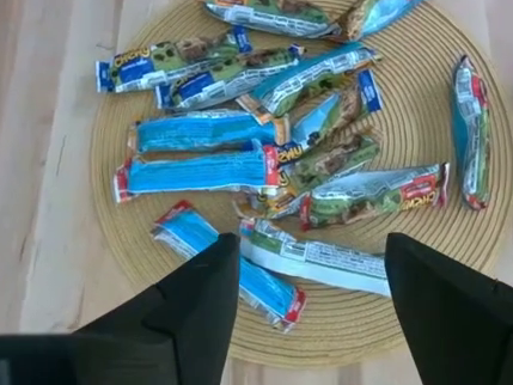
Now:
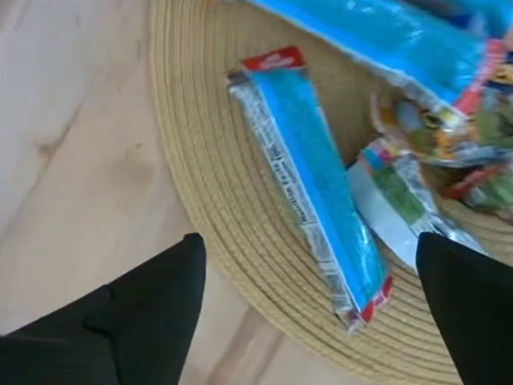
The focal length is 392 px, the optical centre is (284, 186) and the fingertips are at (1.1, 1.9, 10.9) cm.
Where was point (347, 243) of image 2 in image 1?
[253, 282]
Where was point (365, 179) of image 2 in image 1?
[246, 244]
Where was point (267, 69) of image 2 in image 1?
[170, 218]
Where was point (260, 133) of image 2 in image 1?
[181, 251]
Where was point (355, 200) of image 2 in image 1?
[248, 257]
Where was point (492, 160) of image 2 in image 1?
[304, 198]
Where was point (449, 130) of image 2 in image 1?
[273, 197]
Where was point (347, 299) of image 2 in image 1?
[272, 314]
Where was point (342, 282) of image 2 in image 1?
[264, 306]
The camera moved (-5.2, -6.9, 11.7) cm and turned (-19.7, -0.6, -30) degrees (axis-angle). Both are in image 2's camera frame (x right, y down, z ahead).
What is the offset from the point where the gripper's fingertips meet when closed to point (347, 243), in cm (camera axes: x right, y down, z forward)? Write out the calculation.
Same point in image 1: (253, 282)
Lens distortion: small
Corrected for the turn = (253, 282) rotated by (19.7, 0.6, 30) degrees = (249, 124)
Parallax in y = 124 - 243 = -119 px
Pixels from centre = 124 - 186 = -62 px
Depth = (focal length × move down - pixels from centre × move ahead) / parallax = (392 × (-6.9) - (-62) × 11.7) / (-119) = (-2704.8 - (-725.4)) / (-119) = -1979.4 / (-119) = 16.6 cm
Right of the camera = (x - centre x) × depth / focal length = (347 - 284) × 16.6 / 392 = 2.7 cm
Down from the camera = (y - centre y) × depth / focal length = (243 - 186) × 16.6 / 392 = 2.4 cm
Offset = (right, down, depth) - fingertips = (2.7, 2.4, 16.6) - (1.1, 1.9, 10.9) = (1.6, 0.5, 5.7) cm
Is that point where the fingertips would close? no
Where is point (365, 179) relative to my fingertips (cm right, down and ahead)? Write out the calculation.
Same point in image 1: (246, 244)
Lens distortion: small
Corrected for the turn = (246, 244) rotated by (19.7, 0.6, 30) degrees = (260, 88)
Parallax in x = 260 - 365 = -105 px
Pixels from centre = 260 - 284 = -24 px
Depth = (focal length × move right - pixels from centre × move ahead) / parallax = (392 × (-5.2) - (-24) × 11.7) / (-105) = (-2038.4 - (-280.8)) / (-105) = -1757.6 / (-105) = 16.7 cm
Right of the camera = (x - centre x) × depth / focal length = (365 - 284) × 16.7 / 392 = 3.5 cm
Down from the camera = (y - centre y) × depth / focal length = (179 - 186) × 16.7 / 392 = -0.3 cm
Offset = (right, down, depth) - fingertips = (3.5, -0.3, 16.7) - (1.1, 1.9, 10.9) = (2.4, -2.2, 5.8) cm
Is that point where the fingertips would close? no
